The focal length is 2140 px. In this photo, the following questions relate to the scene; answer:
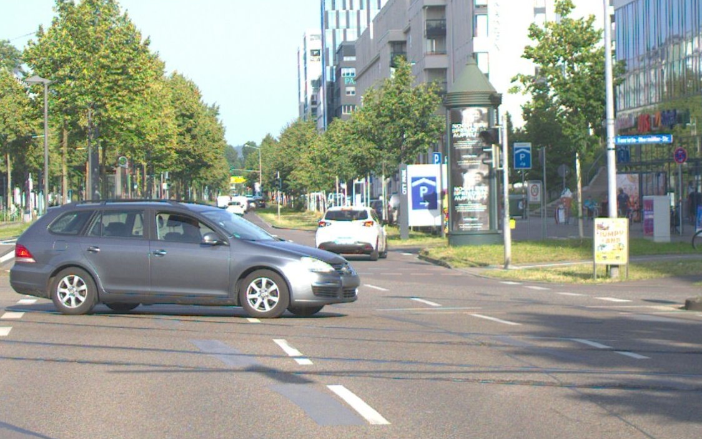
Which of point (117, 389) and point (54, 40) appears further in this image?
point (54, 40)

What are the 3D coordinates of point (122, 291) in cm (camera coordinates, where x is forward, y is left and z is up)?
(2710, 290, -91)

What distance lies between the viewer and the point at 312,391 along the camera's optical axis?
1598 cm

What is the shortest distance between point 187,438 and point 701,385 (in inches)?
201

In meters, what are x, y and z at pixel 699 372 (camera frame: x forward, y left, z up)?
(17.98, -2.91, -1.26)

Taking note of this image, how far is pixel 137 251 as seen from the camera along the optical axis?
88.4ft

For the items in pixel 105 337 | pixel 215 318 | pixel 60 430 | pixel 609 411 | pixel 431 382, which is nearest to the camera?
pixel 60 430

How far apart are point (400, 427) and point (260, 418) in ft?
3.43

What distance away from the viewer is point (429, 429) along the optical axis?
1353 cm

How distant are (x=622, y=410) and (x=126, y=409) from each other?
3384 millimetres

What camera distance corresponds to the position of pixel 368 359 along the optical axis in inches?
763

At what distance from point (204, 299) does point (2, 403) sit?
11.5 meters

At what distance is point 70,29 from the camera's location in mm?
65079

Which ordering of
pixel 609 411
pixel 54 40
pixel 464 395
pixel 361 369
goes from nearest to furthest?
pixel 609 411, pixel 464 395, pixel 361 369, pixel 54 40

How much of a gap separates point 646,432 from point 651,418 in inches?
28.9

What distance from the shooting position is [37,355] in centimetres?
2003

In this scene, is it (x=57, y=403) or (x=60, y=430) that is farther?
(x=57, y=403)

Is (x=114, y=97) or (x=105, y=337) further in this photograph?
(x=114, y=97)

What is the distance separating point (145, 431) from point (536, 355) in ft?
22.5

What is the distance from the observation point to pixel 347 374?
1777 centimetres

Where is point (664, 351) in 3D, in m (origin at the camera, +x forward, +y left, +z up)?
(20.36, -2.96, -1.23)

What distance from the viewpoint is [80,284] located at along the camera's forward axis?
27231 mm

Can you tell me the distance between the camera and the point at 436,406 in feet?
48.7
